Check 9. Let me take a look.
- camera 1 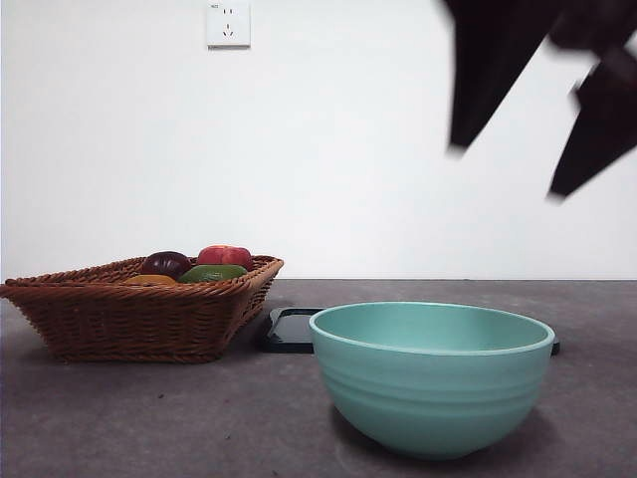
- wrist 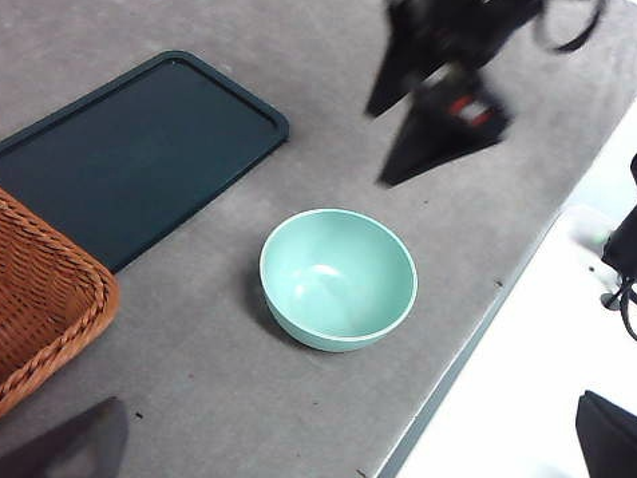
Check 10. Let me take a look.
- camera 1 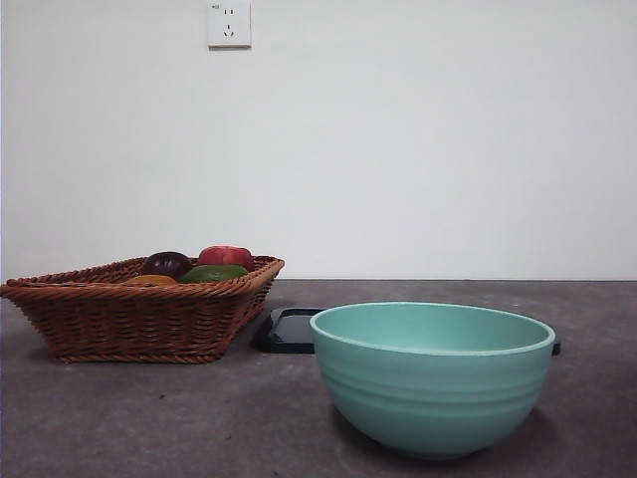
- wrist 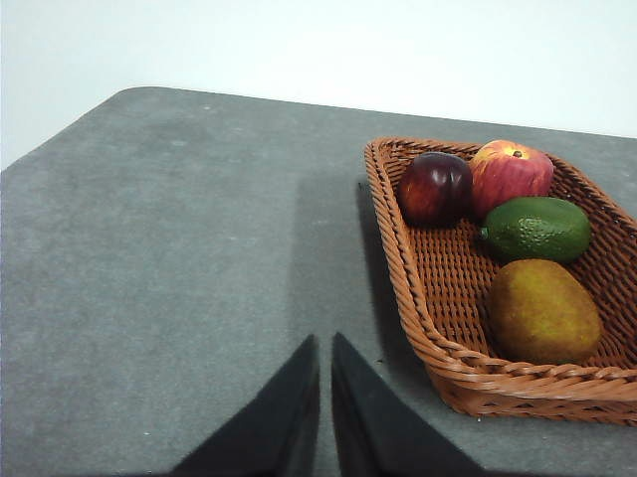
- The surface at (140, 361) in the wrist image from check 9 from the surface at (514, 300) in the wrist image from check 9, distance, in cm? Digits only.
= 31.9
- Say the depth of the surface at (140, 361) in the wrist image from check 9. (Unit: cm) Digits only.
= 44.9
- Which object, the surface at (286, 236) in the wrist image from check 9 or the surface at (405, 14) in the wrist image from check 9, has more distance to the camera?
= surface at (286, 236) in the wrist image from check 9
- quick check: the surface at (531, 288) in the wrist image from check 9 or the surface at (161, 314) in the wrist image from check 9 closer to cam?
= surface at (161, 314) in the wrist image from check 9
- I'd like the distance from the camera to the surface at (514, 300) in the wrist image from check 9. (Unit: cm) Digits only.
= 53.6
